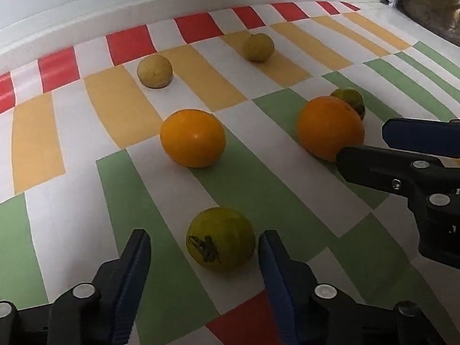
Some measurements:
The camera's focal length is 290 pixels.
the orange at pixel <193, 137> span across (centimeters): 3.5
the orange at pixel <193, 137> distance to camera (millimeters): 149
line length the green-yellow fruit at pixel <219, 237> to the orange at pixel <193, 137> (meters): 0.058
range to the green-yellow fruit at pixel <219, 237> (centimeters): 11.2
